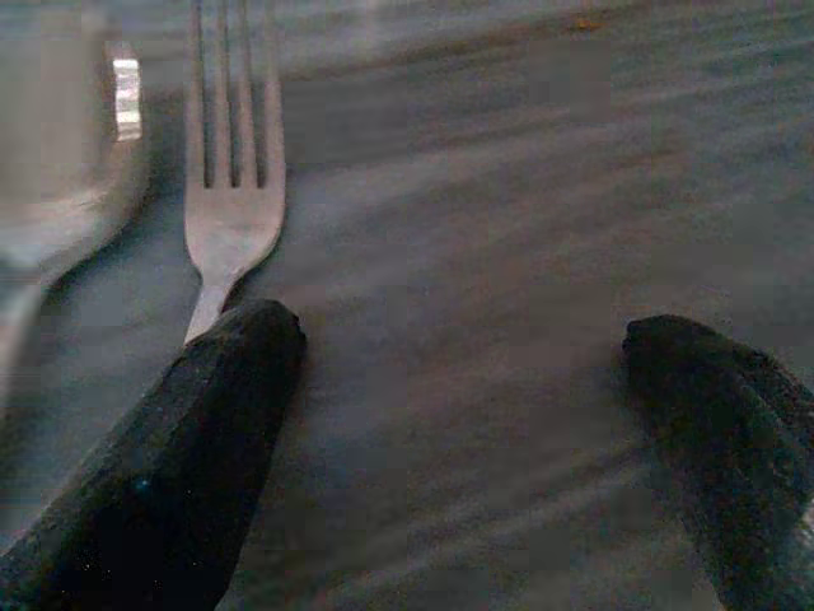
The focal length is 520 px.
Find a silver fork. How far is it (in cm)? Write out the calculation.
Position in the image: (233, 217)
Edge pixels: (186, 171), (284, 171)
Apparent size = 284 - 186 = 98 px
Physical size: about 2.3 cm
Depth = focal length * physical size / apparent size = 520 * 2.3 / 98 = 12.2 cm
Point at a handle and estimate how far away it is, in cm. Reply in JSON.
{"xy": [145, 531], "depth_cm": 5.6}
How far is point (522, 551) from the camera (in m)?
0.083
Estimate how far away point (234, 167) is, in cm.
12.5
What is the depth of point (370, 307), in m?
0.107
